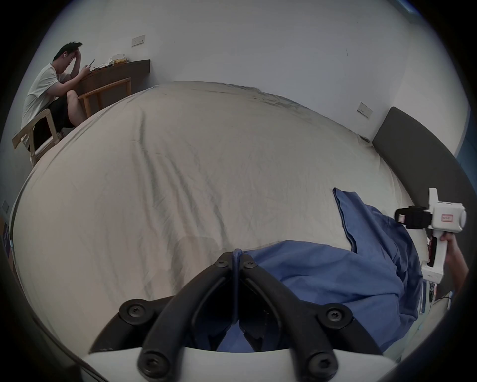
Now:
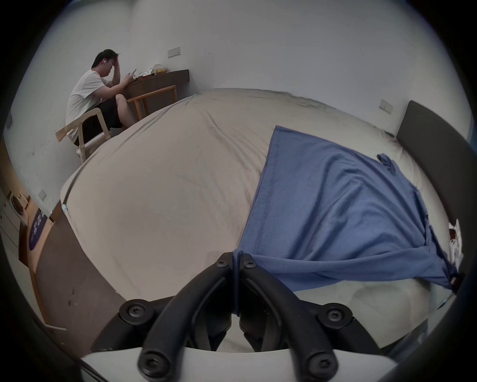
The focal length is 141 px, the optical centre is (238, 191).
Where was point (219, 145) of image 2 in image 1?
[129, 174]
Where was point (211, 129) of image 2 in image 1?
[132, 143]
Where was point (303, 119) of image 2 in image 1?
[266, 121]
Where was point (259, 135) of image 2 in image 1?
[192, 151]
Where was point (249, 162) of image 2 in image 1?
[156, 212]
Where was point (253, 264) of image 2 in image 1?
on the gripper
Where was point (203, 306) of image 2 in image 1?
on the gripper
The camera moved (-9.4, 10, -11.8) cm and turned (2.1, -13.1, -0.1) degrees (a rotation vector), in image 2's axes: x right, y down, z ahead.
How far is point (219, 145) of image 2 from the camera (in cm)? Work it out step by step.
In image 1: (129, 174)
Lens distortion: too large to triangulate
Depth by eye ~ 36.0 cm
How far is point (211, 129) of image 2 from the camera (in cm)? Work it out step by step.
In image 1: (132, 143)
Lens distortion: too large to triangulate
Depth by eye ~ 42.7 cm
